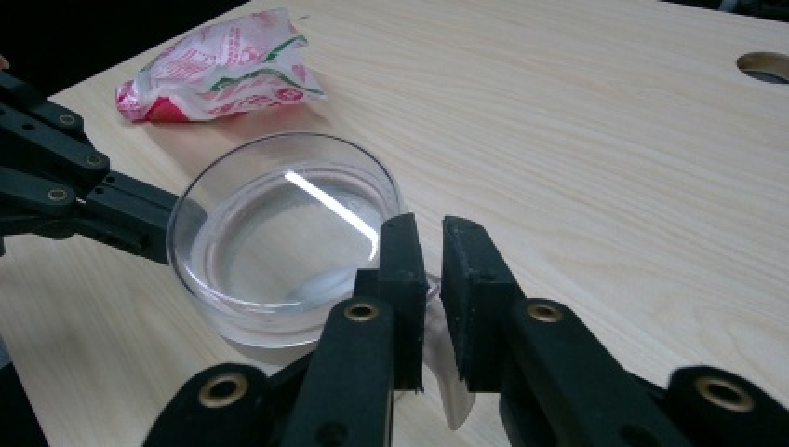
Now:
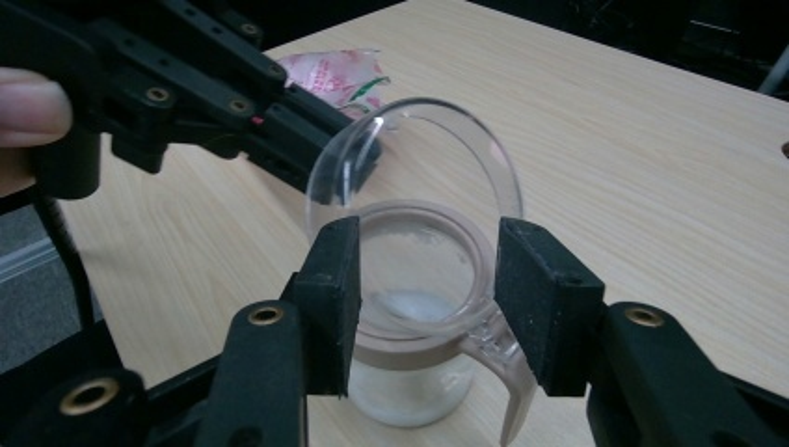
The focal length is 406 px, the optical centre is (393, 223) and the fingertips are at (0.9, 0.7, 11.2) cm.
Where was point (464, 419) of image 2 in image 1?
[416, 403]
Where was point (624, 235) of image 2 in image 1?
[579, 176]
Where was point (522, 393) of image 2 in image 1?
[451, 381]
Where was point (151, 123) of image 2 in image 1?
out of view
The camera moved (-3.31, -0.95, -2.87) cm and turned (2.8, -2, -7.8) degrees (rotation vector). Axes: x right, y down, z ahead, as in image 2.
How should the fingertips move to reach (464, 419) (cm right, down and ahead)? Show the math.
Match in image 1: (416, 403)
Lens distortion: small
With the camera's turn undone = (416, 403) rotated by (-2.8, 2, 7.8) degrees = (404, 430)
Parallax in x = 404 - 464 = -60 px
Pixels from centre = 404 - 393 = 11 px
Depth = (focal length · move right - pixels from centre · move ahead) / parallax = (406 · (-3.31) - 11 · (-2.87)) / (-60) = (-1343.86 - (-31.57)) / (-60) = -1312.29 / (-60) = 21.9 cm
Right of the camera ≈ 3.8 cm
Down from the camera ≈ 10.7 cm
From the fingertips = (right, down, depth) - fingertips = (3.8, 10.7, 21.9) - (0.9, 0.7, 11.2) = (2.9, 10.0, 10.7) cm
Between the fingers? no
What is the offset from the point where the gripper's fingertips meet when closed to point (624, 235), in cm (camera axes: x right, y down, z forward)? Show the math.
Match in image 1: (579, 176)
Lens distortion: small
With the camera's turn undone = (579, 176) rotated by (-2.8, 2, 7.8) degrees = (599, 222)
Parallax in x = 599 - 624 = -25 px
Pixels from centre = 599 - 393 = 206 px
Depth = (focal length · move right - pixels from centre · move ahead) / parallax = (406 · (-3.31) - 206 · (-2.87)) / (-25) = (-1343.86 - (-591.22)) / (-25) = -752.64 / (-25) = 30.1 cm
Right of the camera = (x - centre x) · depth / focal length = (624 - 393) · 30.1 / 406 = 17.1 cm
Down from the camera = (y - centre y) · depth / focal length = (235 - 223) · 30.1 / 406 = 0.9 cm
From the fingertips = (right, down, depth) - fingertips = (17.1, 0.9, 30.1) - (0.9, 0.7, 11.2) = (16.2, 0.2, 18.9) cm
Between the fingers? no
